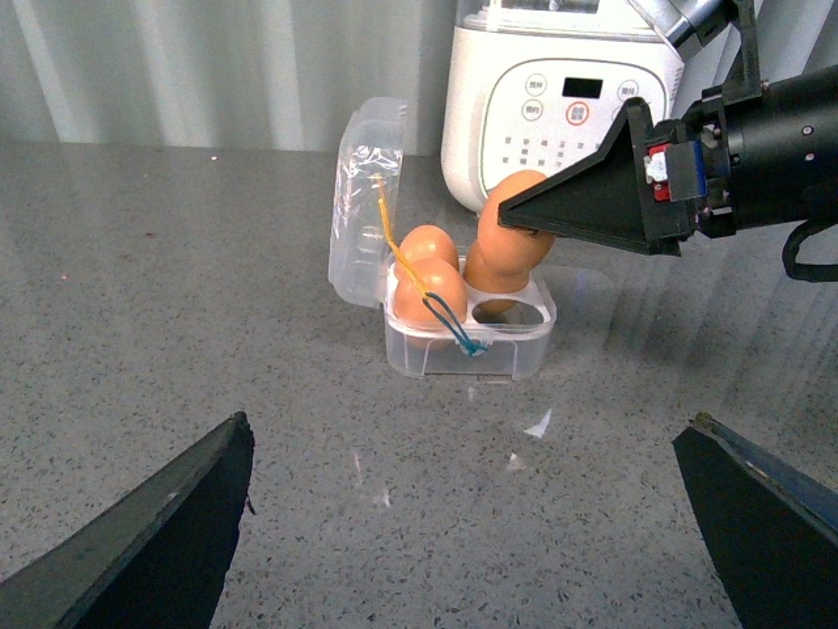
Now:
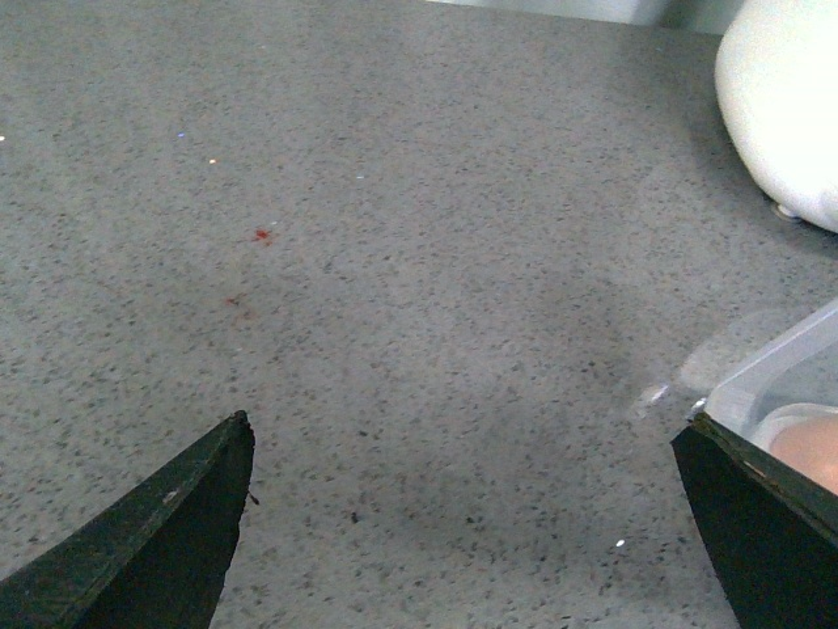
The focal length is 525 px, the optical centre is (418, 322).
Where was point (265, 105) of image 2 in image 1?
[167, 190]
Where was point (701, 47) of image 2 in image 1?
hidden
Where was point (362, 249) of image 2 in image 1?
[209, 238]
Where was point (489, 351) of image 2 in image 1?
[272, 269]
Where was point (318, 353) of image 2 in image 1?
[169, 272]
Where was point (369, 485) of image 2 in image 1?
[184, 312]
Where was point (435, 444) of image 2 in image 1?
[228, 299]
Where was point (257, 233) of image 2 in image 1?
[146, 234]
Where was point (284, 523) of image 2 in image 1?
[129, 325]
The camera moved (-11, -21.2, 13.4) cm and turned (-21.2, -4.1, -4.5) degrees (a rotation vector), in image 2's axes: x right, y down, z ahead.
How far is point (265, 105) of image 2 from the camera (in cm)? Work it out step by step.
Same point in image 1: (167, 190)
Lens distortion: small
Without the rotation = (167, 190) rotated by (21.2, 4.1, 4.5) degrees = (190, -63)
Parallax in y = -63 - 105 = -168 px
Pixels from centre = -63 - 322 = -385 px
Depth = (focal length * move down - pixels from centre * move ahead) / parallax = (525 * (-21.2) - (-385) * 13.4) / (-168) = (-11130 - (-5159)) / (-168) = -5971 / (-168) = 35.5 cm
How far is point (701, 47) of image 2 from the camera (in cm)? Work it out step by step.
Same point in image 1: hidden, so can't triangulate
Depth by eye ~ 42.9 cm
